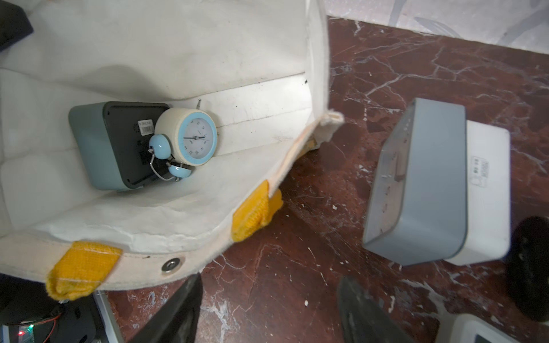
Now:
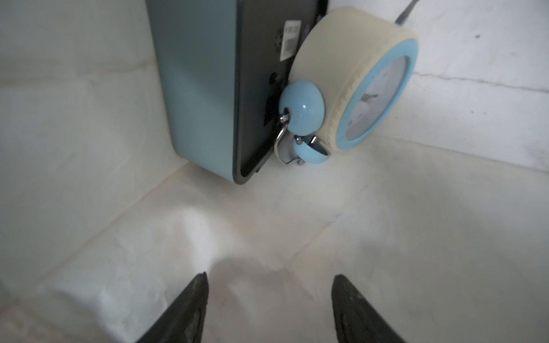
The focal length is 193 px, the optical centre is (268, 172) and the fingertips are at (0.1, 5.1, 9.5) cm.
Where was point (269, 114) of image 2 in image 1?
[145, 159]
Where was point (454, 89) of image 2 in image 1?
[241, 126]
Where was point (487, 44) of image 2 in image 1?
[241, 107]
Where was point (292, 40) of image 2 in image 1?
[148, 127]
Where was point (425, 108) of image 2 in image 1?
[234, 137]
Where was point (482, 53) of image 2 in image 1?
[242, 111]
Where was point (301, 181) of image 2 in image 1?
[184, 187]
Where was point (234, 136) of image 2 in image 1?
[119, 168]
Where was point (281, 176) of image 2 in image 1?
[172, 190]
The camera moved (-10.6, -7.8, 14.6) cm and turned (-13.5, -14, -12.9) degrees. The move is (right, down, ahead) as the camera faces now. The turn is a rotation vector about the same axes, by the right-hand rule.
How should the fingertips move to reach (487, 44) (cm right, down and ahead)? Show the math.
Same point in image 1: (241, 107)
Lens distortion: small
Corrected for the turn = (241, 107) rotated by (13.5, 14, 12.9) degrees = (311, 51)
Shift in x = 311 − 487 = -176 px
Pixels from centre = 311 − 268 = 43 px
Depth = (focal length × move right − pixels from centre × move ahead) ÷ shift = (193 × (-10.6) − 43 × 14.6) ÷ (-176) = (-2045.8 − 627.8) ÷ (-176) = -2673.6 ÷ (-176) = 15.2 cm
Right of the camera ≈ 17.3 cm
Down from the camera ≈ -9.4 cm
Offset = (right, down, depth) − fingertips = (17.3, -9.4, 15.2) − (0.1, 5.1, 9.5) = (17.2, -14.5, 5.7) cm
Between the fingers? no
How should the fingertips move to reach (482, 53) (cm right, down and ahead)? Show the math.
Same point in image 1: (242, 111)
Lens distortion: small
Corrected for the turn = (242, 111) rotated by (13.5, 14, 12.9) degrees = (311, 56)
Shift in x = 311 − 482 = -171 px
Pixels from centre = 311 − 268 = 43 px
Depth = (focal length × move right − pixels from centre × move ahead) ÷ shift = (193 × (-10.6) − 43 × 14.6) ÷ (-171) = (-2045.8 − 627.8) ÷ (-171) = -2673.6 ÷ (-171) = 15.6 cm
Right of the camera ≈ 17.4 cm
Down from the camera ≈ -8.9 cm
Offset = (right, down, depth) − fingertips = (17.4, -8.9, 15.6) − (0.1, 5.1, 9.5) = (17.3, -14.0, 6.1) cm
Between the fingers? no
